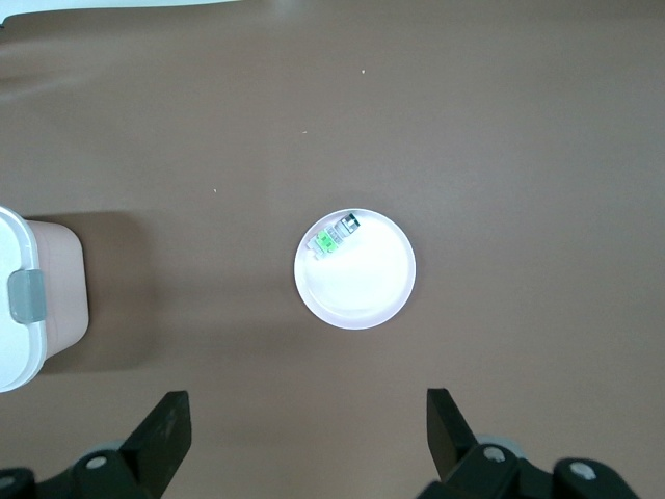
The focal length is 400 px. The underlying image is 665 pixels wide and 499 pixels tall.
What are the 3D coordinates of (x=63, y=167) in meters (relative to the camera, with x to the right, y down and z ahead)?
(-0.433, -0.133, 0.636)

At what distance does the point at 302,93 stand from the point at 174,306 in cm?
39.3

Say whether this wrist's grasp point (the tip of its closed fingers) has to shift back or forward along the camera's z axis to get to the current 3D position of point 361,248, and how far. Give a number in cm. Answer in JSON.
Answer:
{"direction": "forward", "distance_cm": 46.3}

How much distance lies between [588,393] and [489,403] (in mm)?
156

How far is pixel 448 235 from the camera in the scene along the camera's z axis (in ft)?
2.046

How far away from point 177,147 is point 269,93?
0.168 m

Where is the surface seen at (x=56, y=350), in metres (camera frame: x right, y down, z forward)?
(-0.394, 0.141, 0.563)

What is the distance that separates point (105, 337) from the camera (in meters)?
0.647

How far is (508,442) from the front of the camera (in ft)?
2.077

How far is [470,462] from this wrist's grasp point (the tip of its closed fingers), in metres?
0.076

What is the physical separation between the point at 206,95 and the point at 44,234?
306 mm

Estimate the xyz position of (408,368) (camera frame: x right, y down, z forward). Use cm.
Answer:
(11.7, 18.6, 63.5)

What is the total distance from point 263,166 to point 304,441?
0.443m

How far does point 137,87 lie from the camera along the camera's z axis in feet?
2.057

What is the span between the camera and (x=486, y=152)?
2.020ft

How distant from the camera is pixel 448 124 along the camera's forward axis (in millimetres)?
616

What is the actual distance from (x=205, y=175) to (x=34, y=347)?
1.059 ft

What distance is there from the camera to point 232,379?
645 mm

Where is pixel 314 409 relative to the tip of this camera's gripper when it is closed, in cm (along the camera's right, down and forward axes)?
(-2.2, 19.3, 47.9)

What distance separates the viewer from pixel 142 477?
113 millimetres

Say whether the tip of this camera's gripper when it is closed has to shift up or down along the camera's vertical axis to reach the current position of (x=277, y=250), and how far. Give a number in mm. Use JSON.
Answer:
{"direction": "up", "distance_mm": 62}

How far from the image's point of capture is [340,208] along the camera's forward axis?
62.7 centimetres
